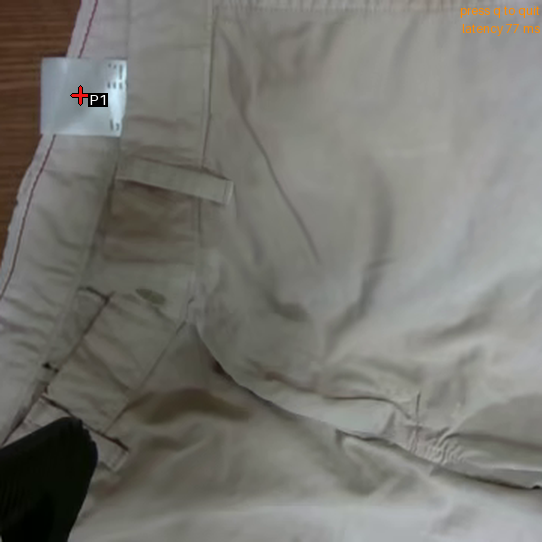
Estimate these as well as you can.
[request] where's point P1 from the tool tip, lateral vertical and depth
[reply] 120 mm left, 45 mm up, 184 mm forward
